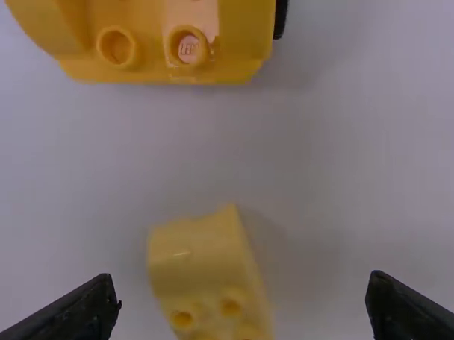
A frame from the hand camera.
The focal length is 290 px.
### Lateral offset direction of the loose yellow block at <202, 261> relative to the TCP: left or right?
left

